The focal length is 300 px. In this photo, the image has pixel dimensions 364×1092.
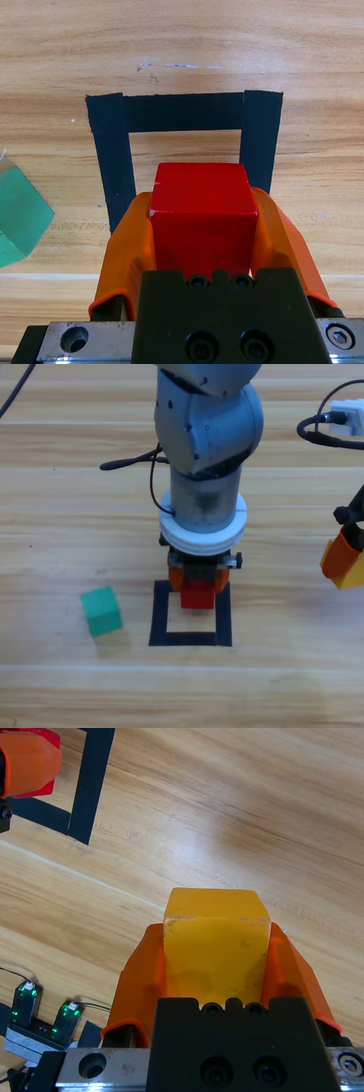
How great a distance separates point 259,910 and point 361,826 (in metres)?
0.15

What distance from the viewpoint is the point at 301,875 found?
235 millimetres

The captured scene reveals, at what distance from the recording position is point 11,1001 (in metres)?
0.36

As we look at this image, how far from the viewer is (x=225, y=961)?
0.414 ft

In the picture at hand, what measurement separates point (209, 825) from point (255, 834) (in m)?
0.04

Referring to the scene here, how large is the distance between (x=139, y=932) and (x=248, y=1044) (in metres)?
0.22

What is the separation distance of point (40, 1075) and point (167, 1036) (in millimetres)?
34

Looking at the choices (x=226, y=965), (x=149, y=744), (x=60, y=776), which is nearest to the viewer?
(x=226, y=965)

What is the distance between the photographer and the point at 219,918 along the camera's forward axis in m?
0.12

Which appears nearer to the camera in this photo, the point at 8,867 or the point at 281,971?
the point at 281,971

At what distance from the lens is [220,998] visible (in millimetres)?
133

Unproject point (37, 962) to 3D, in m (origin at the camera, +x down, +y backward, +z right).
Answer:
(0.057, -0.326, -0.154)

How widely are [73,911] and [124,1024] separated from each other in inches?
8.68

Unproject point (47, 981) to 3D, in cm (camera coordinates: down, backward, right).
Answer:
(7.9, -33.4, -14.8)

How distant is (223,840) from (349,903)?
116 millimetres

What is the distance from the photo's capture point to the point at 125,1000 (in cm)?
9.8

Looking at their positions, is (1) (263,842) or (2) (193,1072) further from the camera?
(1) (263,842)

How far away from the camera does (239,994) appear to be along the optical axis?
13.2 cm

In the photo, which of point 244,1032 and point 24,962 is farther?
point 24,962

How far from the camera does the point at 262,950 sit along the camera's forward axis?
0.406 feet

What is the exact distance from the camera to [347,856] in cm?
22.2

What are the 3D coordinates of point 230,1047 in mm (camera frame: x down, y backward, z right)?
(33, -70, 12)

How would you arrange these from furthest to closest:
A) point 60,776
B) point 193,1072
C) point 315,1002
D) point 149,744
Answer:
point 60,776 > point 149,744 > point 315,1002 > point 193,1072
